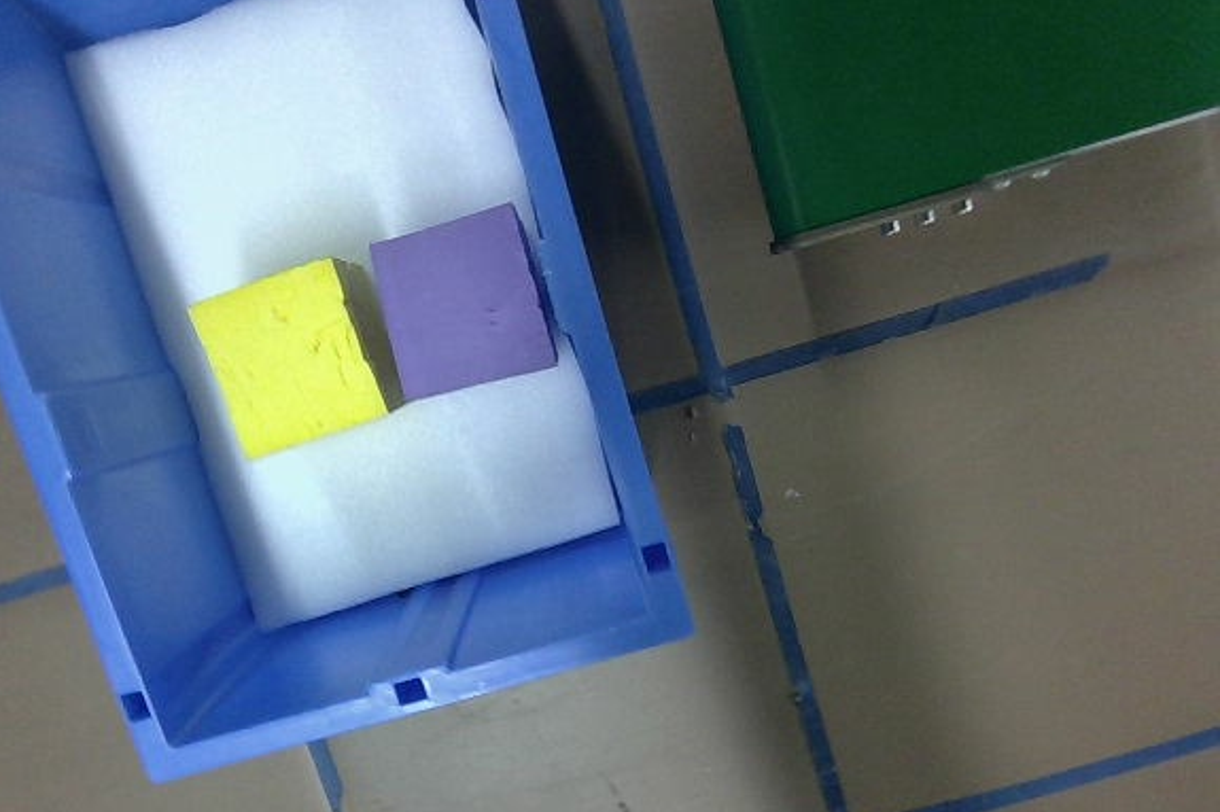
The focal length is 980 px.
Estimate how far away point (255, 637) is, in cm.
43.3
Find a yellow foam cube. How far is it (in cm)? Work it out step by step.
Position in the image: (289, 342)
Edges: (272, 276), (325, 435)
Span in pixels = √((325 − 272)² + (435 − 276)²) = 168 px
Physical span ≈ 6.2 cm
Depth = focal length × physical span ÷ span in pixels = 980 × 6.2 ÷ 168 = 36.2 cm
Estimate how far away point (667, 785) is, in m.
0.490
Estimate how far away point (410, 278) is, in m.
0.358
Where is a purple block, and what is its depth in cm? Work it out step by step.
Position in the image: (459, 285)
Edges: (440, 226), (481, 382)
Span in pixels = √((481 − 440)² + (382 − 226)²) = 161 px
Physical span ≈ 5.8 cm
Depth = focal length × physical span ÷ span in pixels = 980 × 5.8 ÷ 161 = 35.3 cm
